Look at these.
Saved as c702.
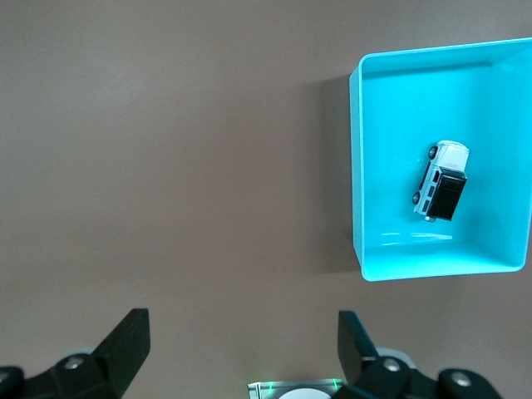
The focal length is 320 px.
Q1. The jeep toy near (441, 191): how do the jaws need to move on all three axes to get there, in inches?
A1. The arm brings its fingertips to the jeep toy near (441, 191) by translating the gripper 11.2 in to the right, 1.4 in up and 13.2 in forward.

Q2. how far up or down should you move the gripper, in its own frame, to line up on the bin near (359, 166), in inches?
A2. Aligning the fingers with the bin near (359, 166), as seen in the wrist camera, takes a vertical move of 2.9 in up.

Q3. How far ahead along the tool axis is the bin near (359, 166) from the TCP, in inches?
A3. For the fingertips to be even with the bin near (359, 166), the arm must advance 12.1 in.

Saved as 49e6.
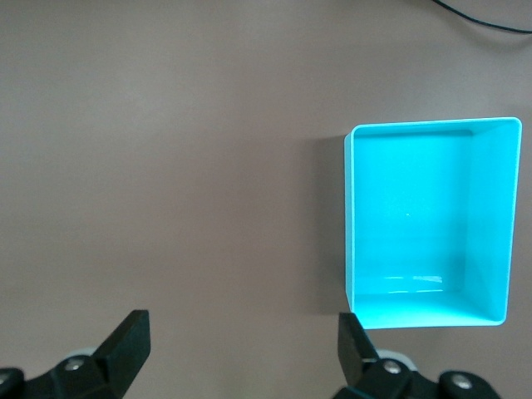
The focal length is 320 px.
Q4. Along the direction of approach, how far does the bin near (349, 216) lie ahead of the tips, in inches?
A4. Looking down the gripper's axis, the fingertips are behind the bin near (349, 216) by 14.7 in.

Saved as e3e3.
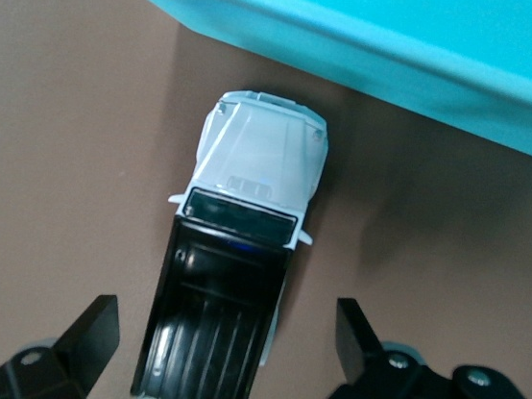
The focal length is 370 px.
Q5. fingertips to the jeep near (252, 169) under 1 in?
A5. no

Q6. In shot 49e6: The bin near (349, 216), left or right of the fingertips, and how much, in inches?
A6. With respect to the gripper tips, the lateral displacement of the bin near (349, 216) is 5.9 in to the right.

